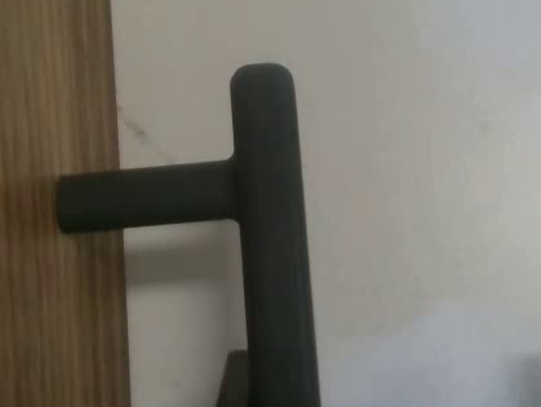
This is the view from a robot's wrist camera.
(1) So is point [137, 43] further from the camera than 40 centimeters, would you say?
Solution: no
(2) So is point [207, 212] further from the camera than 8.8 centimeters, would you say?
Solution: yes
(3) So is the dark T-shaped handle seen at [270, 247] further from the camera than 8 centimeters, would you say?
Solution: yes
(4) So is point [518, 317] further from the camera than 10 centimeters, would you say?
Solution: yes
